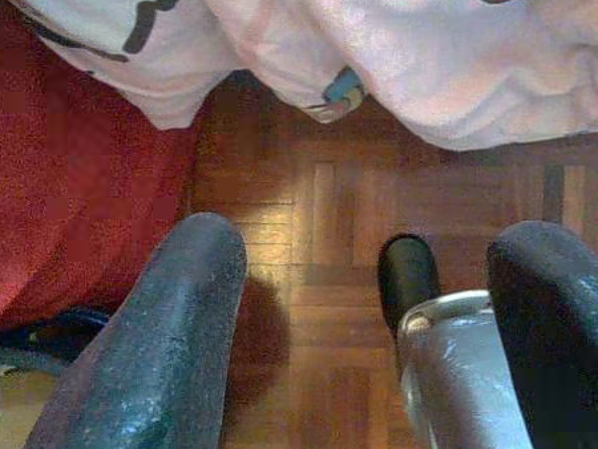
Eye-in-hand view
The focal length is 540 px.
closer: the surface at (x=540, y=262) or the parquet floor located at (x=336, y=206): surface at (x=540, y=262)
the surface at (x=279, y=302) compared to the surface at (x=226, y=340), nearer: surface at (x=226, y=340)
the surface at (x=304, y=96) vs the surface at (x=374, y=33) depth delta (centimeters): 9.5
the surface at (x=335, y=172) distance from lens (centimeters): 65.0
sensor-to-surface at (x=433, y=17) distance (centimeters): 26.7
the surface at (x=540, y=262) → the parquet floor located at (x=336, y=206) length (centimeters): 57.1
